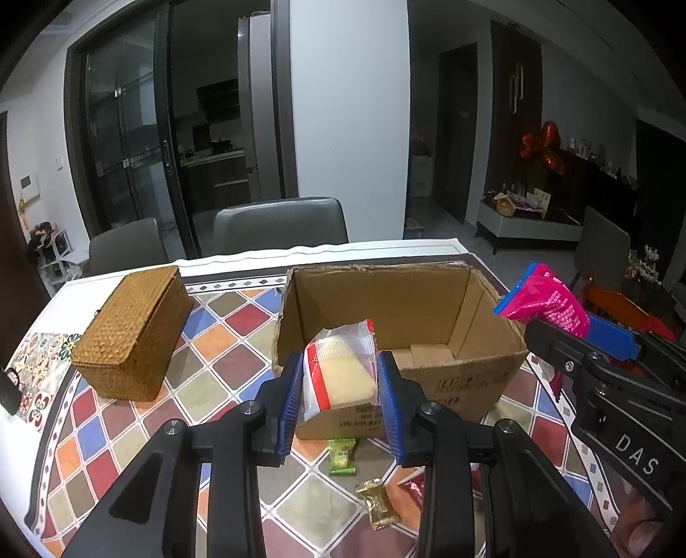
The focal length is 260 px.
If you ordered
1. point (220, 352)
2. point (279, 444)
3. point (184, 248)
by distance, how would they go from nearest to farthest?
point (279, 444) → point (220, 352) → point (184, 248)

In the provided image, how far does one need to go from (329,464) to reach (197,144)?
3945mm

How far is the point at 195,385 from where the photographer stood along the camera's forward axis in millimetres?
339

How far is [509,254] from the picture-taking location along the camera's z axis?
2.11 meters

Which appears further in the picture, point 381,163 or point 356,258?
point 381,163

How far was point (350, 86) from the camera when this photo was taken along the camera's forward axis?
99.7 cm

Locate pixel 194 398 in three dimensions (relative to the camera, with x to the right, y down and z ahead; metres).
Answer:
(-0.212, 0.155, 0.321)

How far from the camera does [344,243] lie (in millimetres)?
707

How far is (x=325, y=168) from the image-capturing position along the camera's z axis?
4.088 feet

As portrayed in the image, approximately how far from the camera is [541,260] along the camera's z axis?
203.0 centimetres

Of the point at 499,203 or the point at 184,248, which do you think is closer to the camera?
the point at 184,248

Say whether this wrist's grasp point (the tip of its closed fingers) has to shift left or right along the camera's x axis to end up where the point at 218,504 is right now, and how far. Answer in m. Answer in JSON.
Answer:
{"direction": "left", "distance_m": 0.027}

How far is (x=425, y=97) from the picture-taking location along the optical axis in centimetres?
264.9

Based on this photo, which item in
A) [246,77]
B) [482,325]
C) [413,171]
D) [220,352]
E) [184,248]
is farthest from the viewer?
[413,171]

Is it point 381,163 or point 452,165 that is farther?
point 452,165

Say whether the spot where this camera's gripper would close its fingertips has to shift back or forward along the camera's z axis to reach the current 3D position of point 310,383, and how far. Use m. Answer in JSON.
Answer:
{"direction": "back", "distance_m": 0.024}

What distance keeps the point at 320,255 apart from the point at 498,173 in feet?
7.58

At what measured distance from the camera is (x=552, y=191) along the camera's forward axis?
1896mm

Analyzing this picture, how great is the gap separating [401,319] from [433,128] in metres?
3.59

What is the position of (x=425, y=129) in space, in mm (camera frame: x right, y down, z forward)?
(1154, -2180, 2935)

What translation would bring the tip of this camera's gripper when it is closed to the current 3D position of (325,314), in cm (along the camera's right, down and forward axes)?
(-1.9, -0.5, 21.3)

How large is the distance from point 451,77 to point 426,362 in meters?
3.40

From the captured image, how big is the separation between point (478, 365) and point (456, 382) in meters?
0.03

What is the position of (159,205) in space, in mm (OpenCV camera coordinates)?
(-1192, -570, 1376)

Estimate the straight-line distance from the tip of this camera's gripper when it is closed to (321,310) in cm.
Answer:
21.0

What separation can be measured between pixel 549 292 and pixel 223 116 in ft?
12.55

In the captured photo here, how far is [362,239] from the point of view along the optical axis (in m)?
1.52
